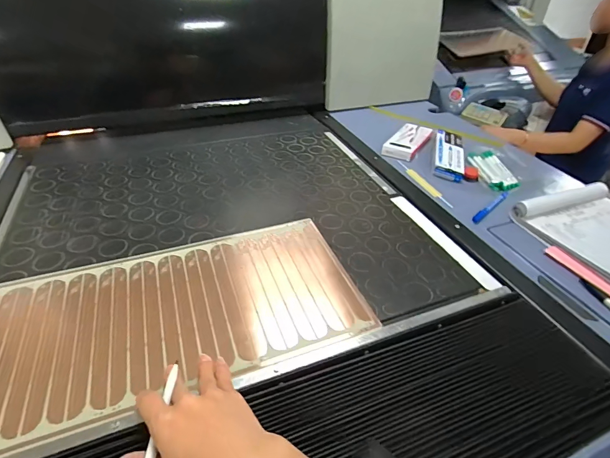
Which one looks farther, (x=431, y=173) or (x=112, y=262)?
(x=431, y=173)

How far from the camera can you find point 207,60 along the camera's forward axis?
1656 mm

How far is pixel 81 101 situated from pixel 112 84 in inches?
5.82

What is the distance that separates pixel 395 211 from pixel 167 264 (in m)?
0.408

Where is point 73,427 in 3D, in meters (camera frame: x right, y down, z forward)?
(-0.230, 0.197, 0.350)

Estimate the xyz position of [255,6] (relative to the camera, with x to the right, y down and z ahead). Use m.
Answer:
(-0.217, -0.984, 1.560)

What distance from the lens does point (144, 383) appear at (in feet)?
1.267

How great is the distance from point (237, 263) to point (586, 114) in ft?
4.676

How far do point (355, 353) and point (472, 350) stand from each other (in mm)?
140

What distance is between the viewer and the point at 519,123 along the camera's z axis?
1.520m

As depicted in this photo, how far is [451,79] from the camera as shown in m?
1.598

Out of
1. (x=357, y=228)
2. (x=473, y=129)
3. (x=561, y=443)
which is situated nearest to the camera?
(x=561, y=443)

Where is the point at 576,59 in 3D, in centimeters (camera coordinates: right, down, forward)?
(152.9, -95.2, 198.3)

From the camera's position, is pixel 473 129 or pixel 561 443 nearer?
pixel 561 443

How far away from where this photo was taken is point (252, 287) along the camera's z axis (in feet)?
1.650

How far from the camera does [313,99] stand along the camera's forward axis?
3.424ft

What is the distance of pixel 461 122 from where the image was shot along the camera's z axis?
103.7cm

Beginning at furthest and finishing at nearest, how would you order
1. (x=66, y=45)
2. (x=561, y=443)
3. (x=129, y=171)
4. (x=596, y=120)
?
1. (x=66, y=45)
2. (x=596, y=120)
3. (x=129, y=171)
4. (x=561, y=443)

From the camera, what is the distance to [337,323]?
45.5cm

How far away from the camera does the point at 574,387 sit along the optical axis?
37.6 cm

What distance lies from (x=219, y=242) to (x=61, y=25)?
136.3 cm

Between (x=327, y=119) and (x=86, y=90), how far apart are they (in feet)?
3.781

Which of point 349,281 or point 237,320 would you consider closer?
point 237,320
